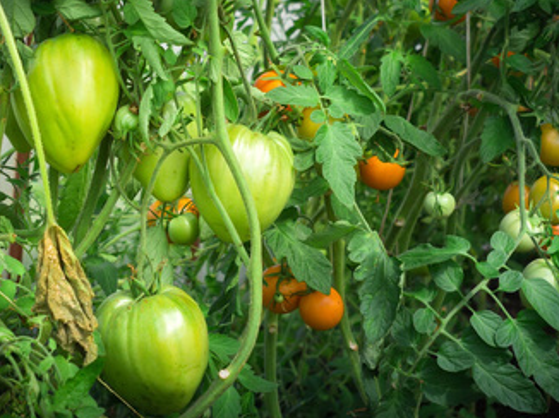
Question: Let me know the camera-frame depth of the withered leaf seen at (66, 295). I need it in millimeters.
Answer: 816 millimeters

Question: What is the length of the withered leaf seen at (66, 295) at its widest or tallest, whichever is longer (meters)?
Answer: 0.100 meters

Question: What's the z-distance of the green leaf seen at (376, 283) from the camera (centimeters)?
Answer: 103.7 centimeters

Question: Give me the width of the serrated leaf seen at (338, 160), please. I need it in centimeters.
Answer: 3.6 centimeters

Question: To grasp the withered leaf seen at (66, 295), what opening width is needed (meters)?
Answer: 0.042 meters

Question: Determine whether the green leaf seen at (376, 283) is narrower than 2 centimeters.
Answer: No

